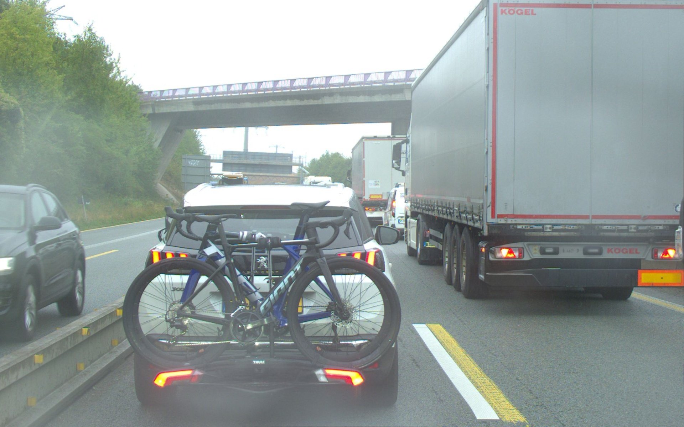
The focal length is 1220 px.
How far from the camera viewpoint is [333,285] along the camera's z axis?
300 inches

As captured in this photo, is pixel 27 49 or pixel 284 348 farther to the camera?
pixel 27 49

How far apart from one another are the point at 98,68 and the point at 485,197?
6193cm

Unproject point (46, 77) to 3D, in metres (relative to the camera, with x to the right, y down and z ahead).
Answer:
(-14.18, -6.35, 59.01)

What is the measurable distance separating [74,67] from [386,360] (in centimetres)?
6995

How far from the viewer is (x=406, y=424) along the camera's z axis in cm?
716

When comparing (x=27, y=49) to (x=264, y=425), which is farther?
(x=27, y=49)

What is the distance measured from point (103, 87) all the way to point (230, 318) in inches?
2625

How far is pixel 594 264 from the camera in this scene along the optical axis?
17516 mm

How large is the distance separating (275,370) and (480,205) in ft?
33.1

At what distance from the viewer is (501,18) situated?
48.0 ft

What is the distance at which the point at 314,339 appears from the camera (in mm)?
7604

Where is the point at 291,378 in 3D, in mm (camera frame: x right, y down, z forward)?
(-279, 975, 7052)

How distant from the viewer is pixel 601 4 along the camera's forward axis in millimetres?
14539

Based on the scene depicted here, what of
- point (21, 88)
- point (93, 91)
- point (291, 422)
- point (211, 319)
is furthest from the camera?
point (93, 91)

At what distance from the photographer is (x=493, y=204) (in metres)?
14.9

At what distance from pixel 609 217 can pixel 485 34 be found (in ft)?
8.64

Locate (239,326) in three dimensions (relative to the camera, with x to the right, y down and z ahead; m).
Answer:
(-0.58, 0.68, 7.13)

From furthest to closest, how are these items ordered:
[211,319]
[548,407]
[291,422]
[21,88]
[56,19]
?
1. [56,19]
2. [21,88]
3. [548,407]
4. [211,319]
5. [291,422]

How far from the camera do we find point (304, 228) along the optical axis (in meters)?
7.35

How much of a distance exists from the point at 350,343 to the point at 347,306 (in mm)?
254

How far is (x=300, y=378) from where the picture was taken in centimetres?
705
